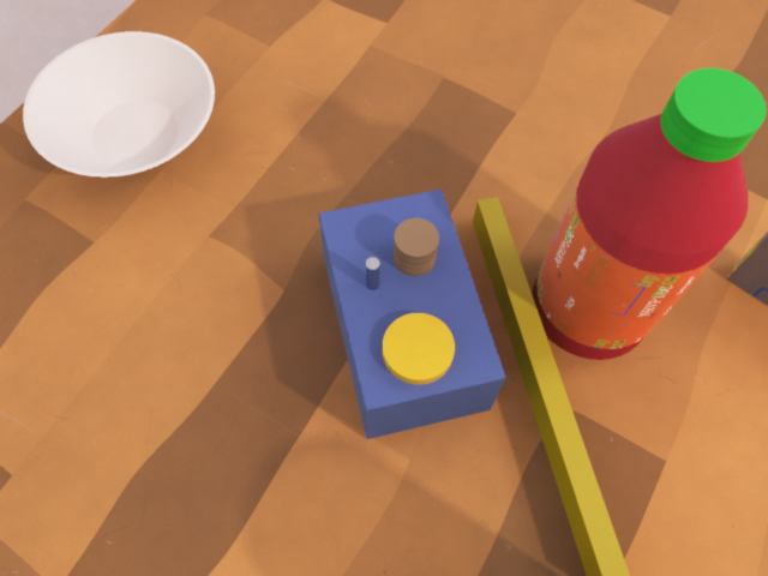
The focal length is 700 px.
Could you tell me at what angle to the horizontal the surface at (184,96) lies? 48°.
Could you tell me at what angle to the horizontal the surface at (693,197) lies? 59°.
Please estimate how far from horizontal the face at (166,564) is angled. 0°.
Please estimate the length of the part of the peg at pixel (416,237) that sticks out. 0.019 m.
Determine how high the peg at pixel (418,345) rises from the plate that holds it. 0.006 m.
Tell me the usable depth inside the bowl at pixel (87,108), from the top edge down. 0.028 m.
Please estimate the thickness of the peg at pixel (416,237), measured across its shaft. 0.020 m.
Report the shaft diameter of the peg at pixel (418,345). 0.031 m.
